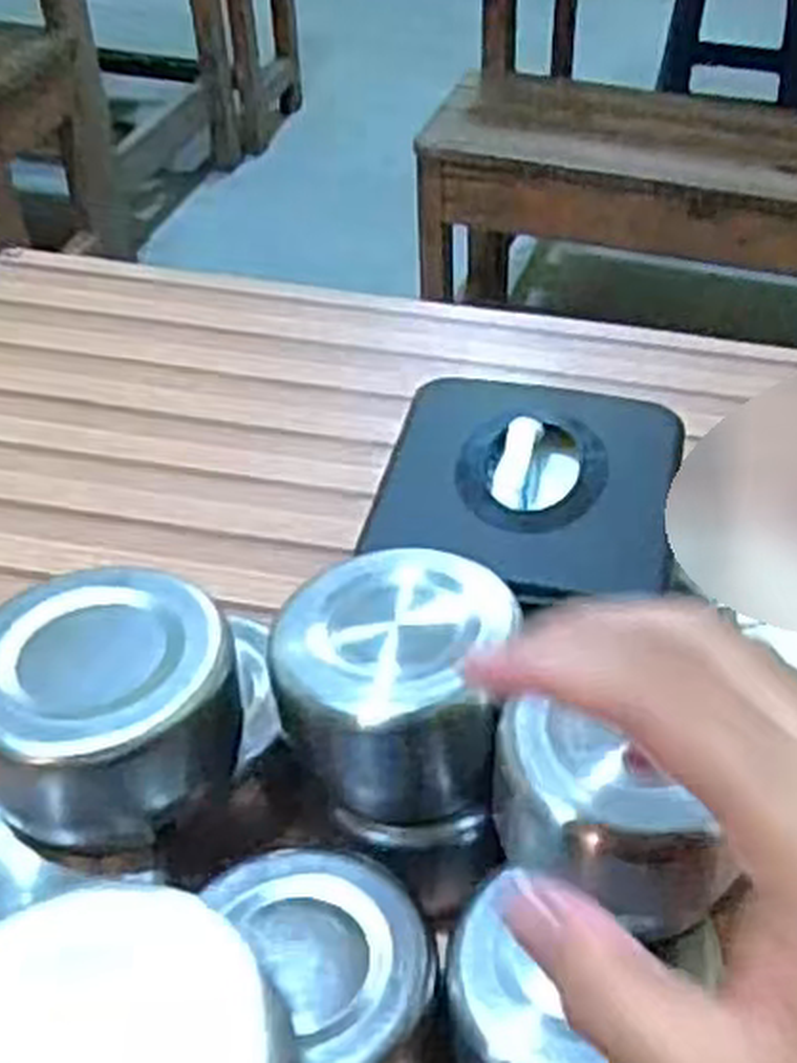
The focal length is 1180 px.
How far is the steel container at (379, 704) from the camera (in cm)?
39.0
